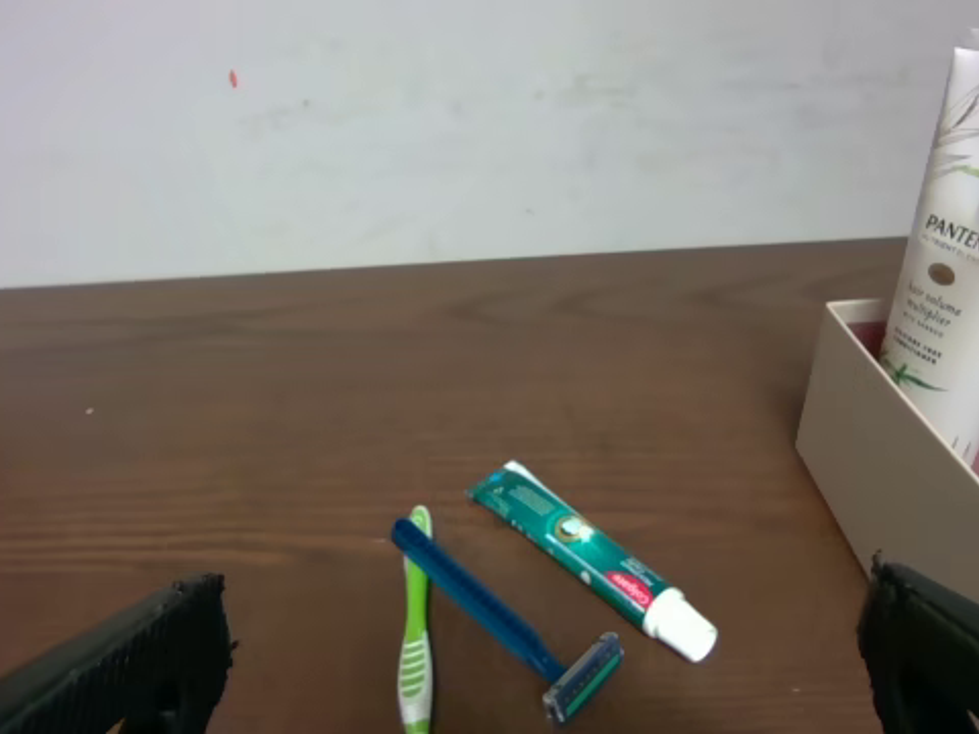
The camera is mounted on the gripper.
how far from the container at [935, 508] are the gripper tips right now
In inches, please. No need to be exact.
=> 8 in
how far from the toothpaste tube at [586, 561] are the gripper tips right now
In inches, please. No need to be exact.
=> 8 in
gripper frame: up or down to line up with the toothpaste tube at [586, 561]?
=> down
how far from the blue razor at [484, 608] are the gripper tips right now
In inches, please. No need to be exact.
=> 8 in
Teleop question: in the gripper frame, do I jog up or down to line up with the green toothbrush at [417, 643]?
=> down
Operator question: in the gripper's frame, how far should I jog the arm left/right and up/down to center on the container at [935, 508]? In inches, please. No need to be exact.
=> 6 in to the right / 3 in down
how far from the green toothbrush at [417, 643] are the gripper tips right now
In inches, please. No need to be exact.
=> 7 in
